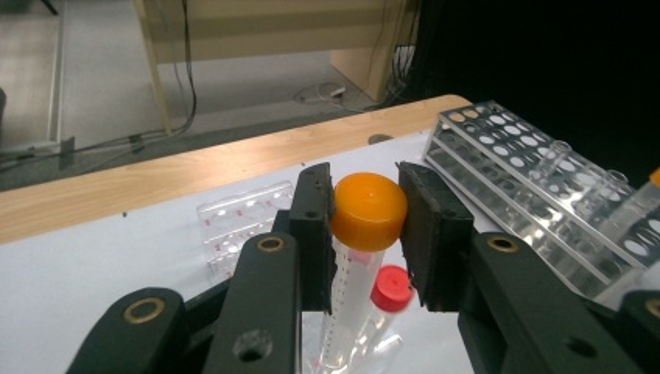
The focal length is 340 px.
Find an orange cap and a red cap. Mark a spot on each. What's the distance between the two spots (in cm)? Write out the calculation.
Orange cap: at (369, 198), depth ≈ 10.3 cm
Red cap: at (393, 292), depth ≈ 15.7 cm
Gap across the image ≈ 4.9 cm
Depth gap = 15.7 - 10.3 = 5.4 cm
Distance = √(gap across the image² + depth gap²) = √(4.9² + 5.4²) = 7.3 cm
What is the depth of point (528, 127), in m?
0.41
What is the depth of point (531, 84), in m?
1.03
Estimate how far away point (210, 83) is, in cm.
195.2
